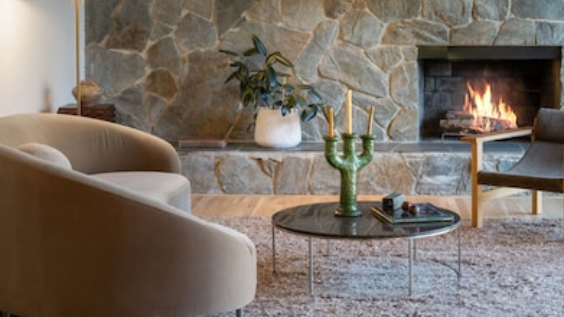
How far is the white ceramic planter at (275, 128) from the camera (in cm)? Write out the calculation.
Edges: (254, 128), (301, 128)
Real span ~ 33.1 cm
Span in pixels = 301 - 254 = 47 px
Focal length ~ 960 px
Depth = focal length * real span / span in pixels = 960 * 33.1 / 47 = 676.1 cm
